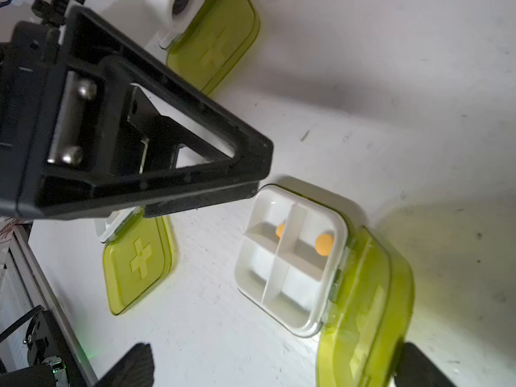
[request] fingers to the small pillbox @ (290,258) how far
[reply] Straight-line range from the fingertips to the small pillbox @ (290,258): 0.088 m.
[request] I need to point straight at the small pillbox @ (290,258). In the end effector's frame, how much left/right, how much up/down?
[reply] The alignment correction needed for the small pillbox @ (290,258) in the gripper's own frame is 0.009 m to the right and 0.030 m down.
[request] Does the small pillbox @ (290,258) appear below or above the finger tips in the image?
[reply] In the image, the small pillbox @ (290,258) is above the finger tips.
